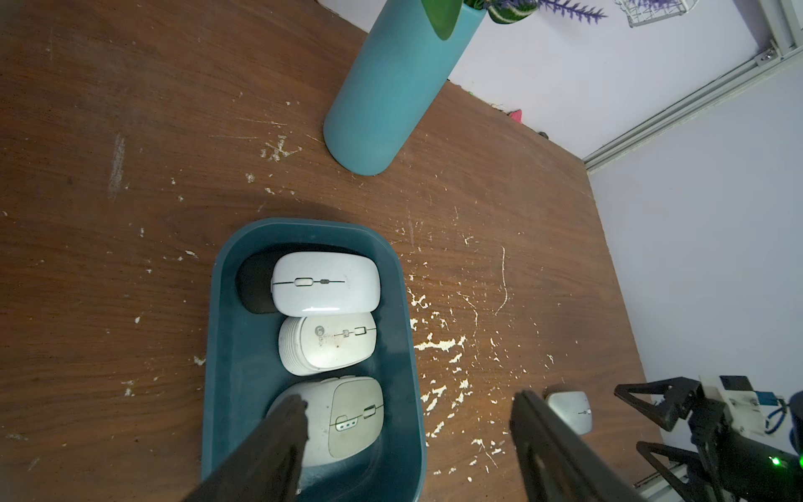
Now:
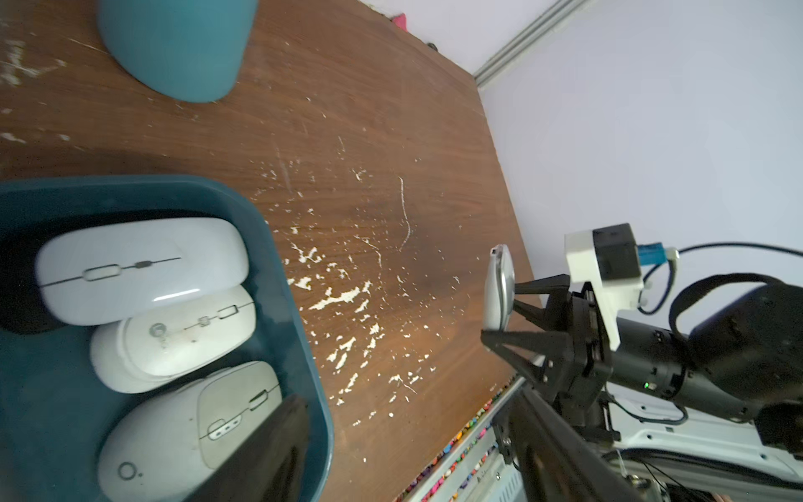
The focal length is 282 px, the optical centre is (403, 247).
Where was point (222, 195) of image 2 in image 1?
[375, 242]
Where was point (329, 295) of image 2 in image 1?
[429, 340]
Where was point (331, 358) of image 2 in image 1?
[424, 398]
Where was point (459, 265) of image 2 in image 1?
[555, 344]
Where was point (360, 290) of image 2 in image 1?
[456, 343]
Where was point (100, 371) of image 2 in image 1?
[282, 350]
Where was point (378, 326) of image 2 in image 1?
[467, 383]
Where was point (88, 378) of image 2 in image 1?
[273, 353]
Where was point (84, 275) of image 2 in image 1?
[294, 281]
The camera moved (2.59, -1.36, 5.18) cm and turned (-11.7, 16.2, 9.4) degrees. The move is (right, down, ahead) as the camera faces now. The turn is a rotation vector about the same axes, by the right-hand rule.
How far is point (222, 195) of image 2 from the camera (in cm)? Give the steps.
In image 1: (375, 242)
Lens distortion: small
Corrected for the turn = (375, 242) rotated by (11.7, -16.2, -9.4) degrees = (283, 193)
Parallax in x = 283 - 222 = 61 px
Pixels from centre = 283 - 403 = -120 px
Depth = (focal length * move right - pixels from centre * move ahead) / parallax = (282 * 2.59 - (-120) * 5.18) / 61 = (730.38 - (-621.6)) / 61 = 1351.98 / 61 = 22.2 cm
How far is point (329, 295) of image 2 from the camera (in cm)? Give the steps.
In image 1: (429, 340)
Lens distortion: small
Corrected for the turn = (429, 340) rotated by (11.7, -16.2, -9.4) degrees = (359, 281)
Parallax in x = 359 - 329 = 30 px
Pixels from centre = 359 - 403 = -44 px
Depth = (focal length * move right - pixels from centre * move ahead) / parallax = (282 * 2.59 - (-44) * 5.18) / 30 = (730.38 - (-227.92)) / 30 = 958.3 / 30 = 31.9 cm
